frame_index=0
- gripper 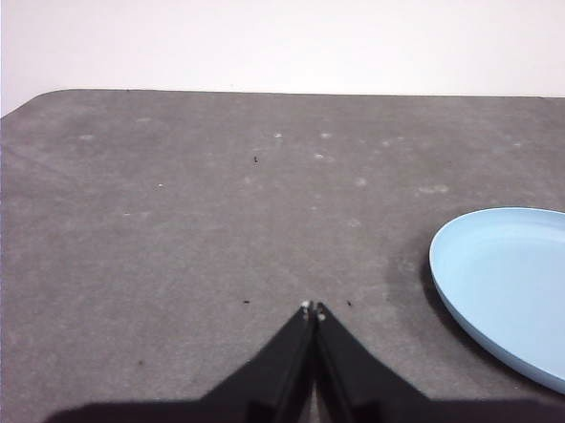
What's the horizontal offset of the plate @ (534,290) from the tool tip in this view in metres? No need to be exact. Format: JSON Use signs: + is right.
{"right_m": 0.17}
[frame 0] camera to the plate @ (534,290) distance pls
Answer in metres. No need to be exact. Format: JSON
{"answer_m": 0.33}
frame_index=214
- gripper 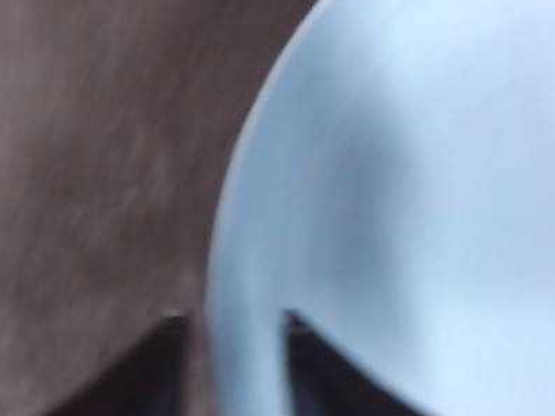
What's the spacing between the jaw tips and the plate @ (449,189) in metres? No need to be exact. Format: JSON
{"answer_m": 0.07}
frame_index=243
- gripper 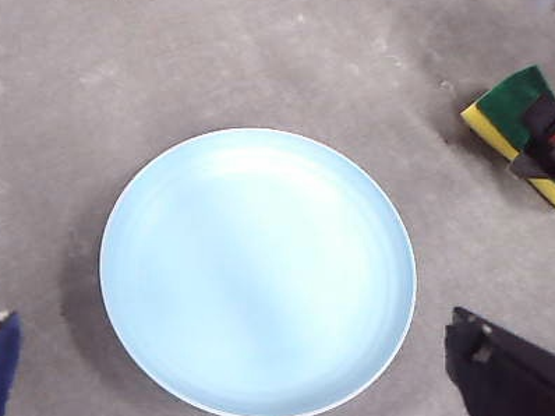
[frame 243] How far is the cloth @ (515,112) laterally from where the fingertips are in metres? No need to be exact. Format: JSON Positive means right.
{"right_m": 0.21}
